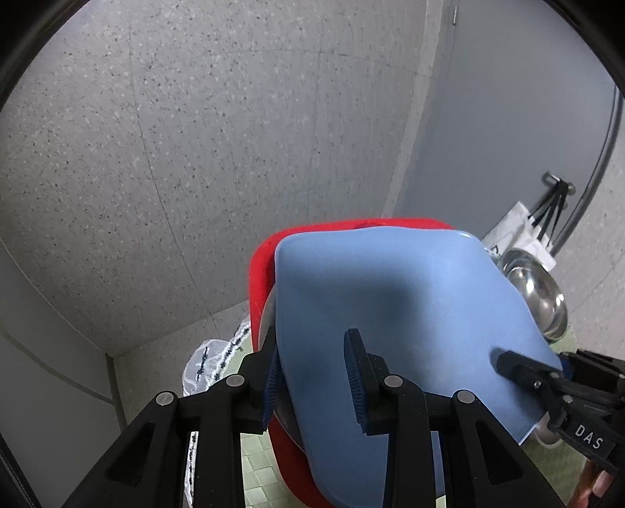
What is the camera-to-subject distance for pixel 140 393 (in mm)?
954

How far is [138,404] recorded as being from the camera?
90.5cm

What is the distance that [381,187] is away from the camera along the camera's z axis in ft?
4.427

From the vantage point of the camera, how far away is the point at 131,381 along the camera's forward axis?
3.213ft

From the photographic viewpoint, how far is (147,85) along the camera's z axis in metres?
0.407
